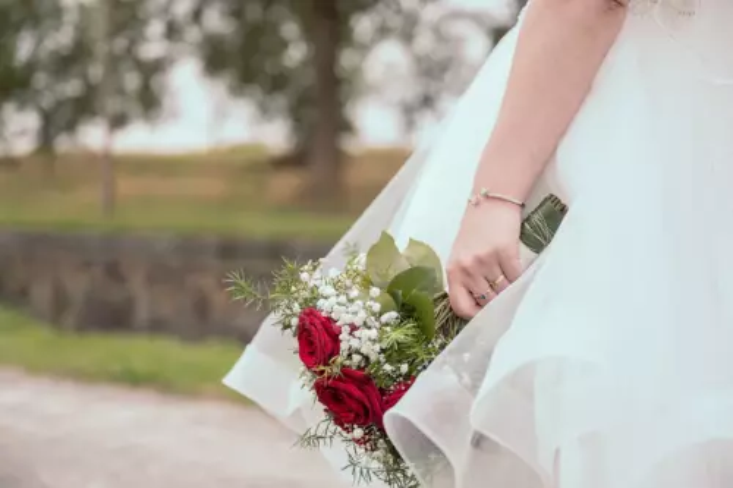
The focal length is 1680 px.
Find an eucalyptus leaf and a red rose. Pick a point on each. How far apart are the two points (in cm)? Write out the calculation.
Eucalyptus leaf: at (384, 261), depth ≈ 180.5 cm
Red rose: at (351, 399), depth ≈ 172.8 cm
Offset in the image plane ≈ 14.5 cm
Depth offset = 180.5 - 172.8 = 7.7 cm
Total distance = √(offset in the image plane² + depth offset²) = √(14.5² + 7.7²) = 16.4 cm
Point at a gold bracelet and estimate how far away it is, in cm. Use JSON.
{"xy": [493, 197], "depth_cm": 170.7}
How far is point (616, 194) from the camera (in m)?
1.653
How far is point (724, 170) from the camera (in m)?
1.697
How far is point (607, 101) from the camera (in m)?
1.710
